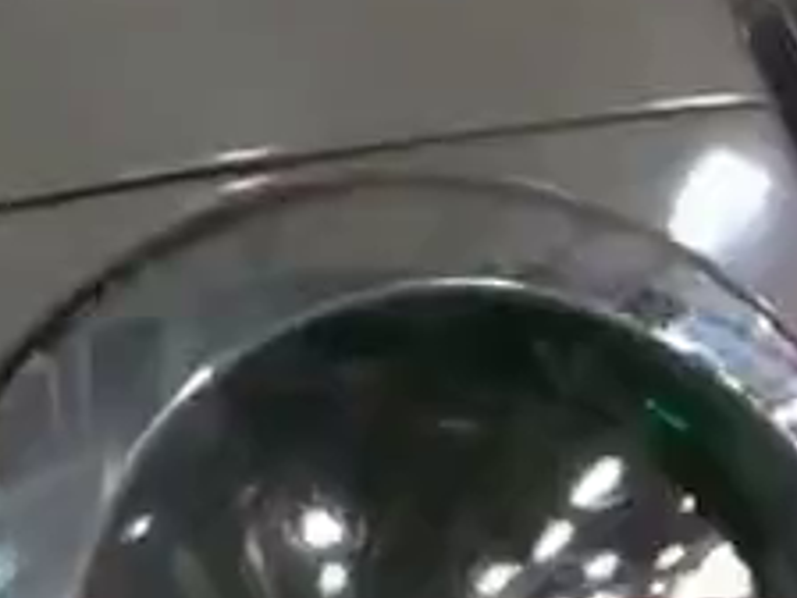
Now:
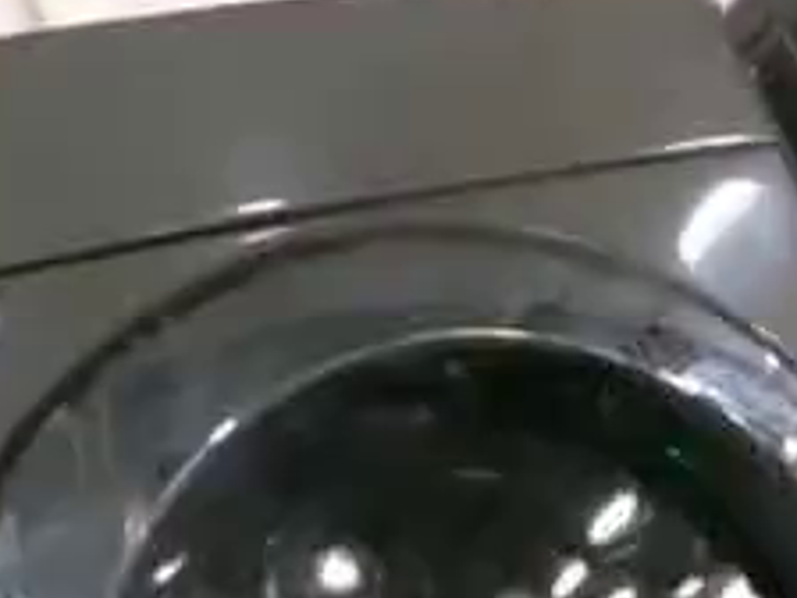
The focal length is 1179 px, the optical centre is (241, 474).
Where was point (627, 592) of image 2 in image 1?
[610, 558]
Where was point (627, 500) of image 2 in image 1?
[615, 463]
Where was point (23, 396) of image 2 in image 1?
[1, 338]
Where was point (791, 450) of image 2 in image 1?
[783, 417]
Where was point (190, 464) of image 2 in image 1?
[167, 410]
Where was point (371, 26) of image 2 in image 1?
out of view
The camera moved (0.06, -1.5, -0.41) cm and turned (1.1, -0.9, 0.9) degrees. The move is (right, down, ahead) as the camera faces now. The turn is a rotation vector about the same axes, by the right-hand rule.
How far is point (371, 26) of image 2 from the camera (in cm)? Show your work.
Same point in image 1: out of view, so can't triangulate
Depth ≈ 66.4 cm
